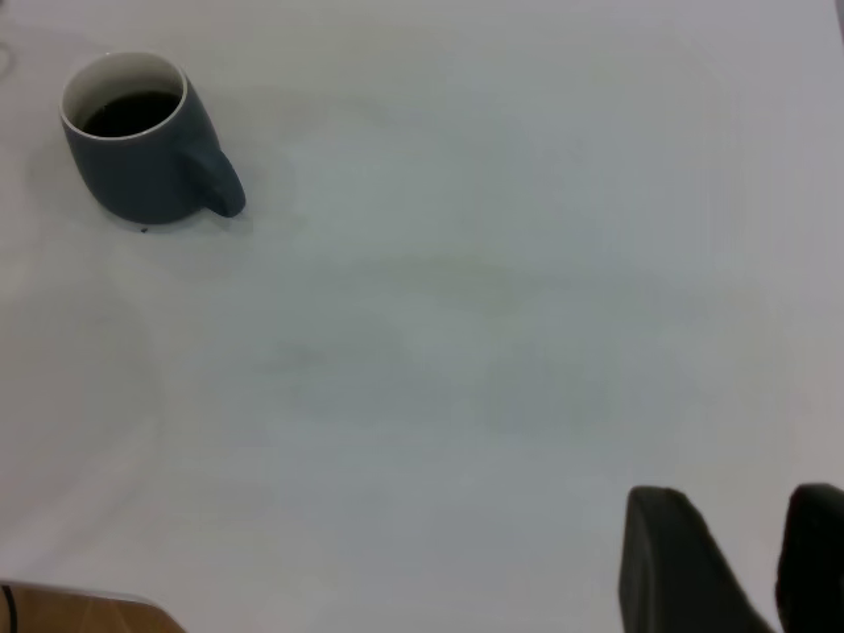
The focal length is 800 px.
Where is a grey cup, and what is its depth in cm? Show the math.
Pixel: (147, 152)
Endpoints: (81, 177), (208, 117)
Size in the image = sqrt((208 - 81)^2 + (177 - 117)^2) = 140 px
Physical size ≈ 9.6 cm
Distance = focal length * physical size / size in the image = 800 * 9.6 / 140 = 54.9 cm
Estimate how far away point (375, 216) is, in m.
0.583
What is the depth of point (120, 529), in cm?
46.9
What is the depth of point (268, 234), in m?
0.574
